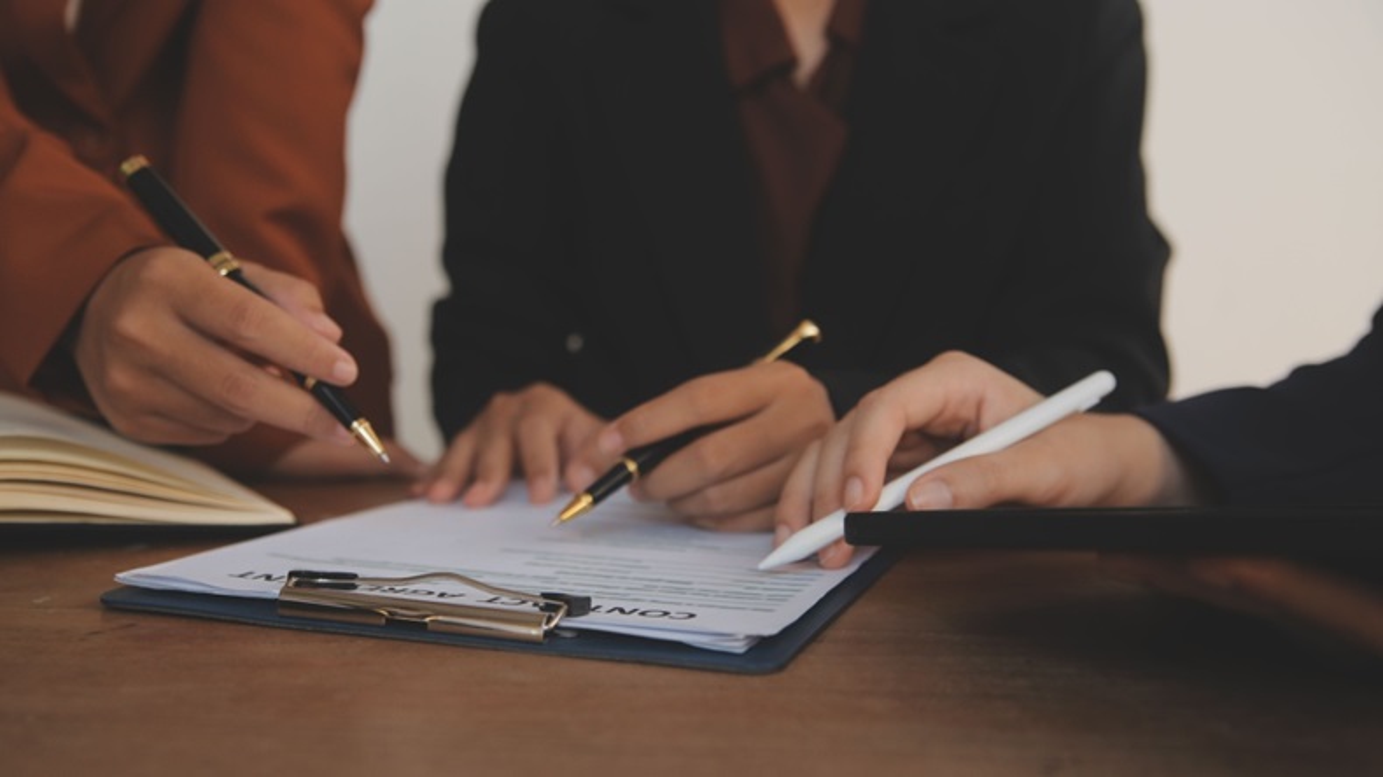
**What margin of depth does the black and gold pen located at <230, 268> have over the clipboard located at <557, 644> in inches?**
6.0 inches

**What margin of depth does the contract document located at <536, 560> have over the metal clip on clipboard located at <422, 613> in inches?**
3.4 inches

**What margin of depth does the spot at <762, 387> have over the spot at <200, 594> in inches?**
6.0 inches

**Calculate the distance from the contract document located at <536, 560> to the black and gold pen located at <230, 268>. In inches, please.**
6.8 inches

